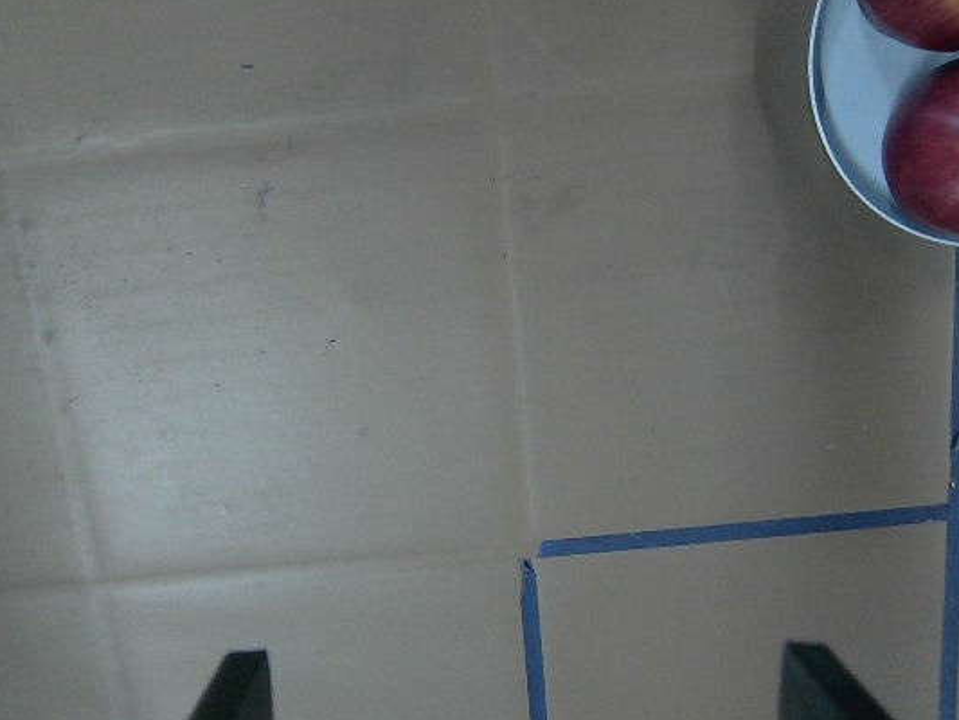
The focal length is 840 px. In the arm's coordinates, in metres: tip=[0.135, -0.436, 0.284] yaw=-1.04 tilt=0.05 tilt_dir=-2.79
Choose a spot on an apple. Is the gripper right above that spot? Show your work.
Apple: pixel (956, 141)
Spot straight below the gripper: (491, 392)
Error right in the picture ≈ 0.195 m
Error up in the picture ≈ 0.117 m
Picture right, in the arm's axes = (cos(yaw), sin(yaw)) = (cos(-1.04), sin(-1.04)) = (0.506, -0.862)
Picture up, in the arm's axes = (-sin(yaw), cos(yaw)) = (0.862, 0.506)
Move = error right × picture right + error up × picture up = 0.195 × (0.506, -0.862) + 0.117 × (0.862, 0.506) = (0.200, -0.109) m
New position = tip + move = (0.135, -0.436) + (0.200, -0.109) = (0.335, -0.545) m
Length of the move = √(0.200² + (-0.109)²) = 0.228 m
Lined up (within 0.02 m)? 0.228 ≥ 0.02, so no
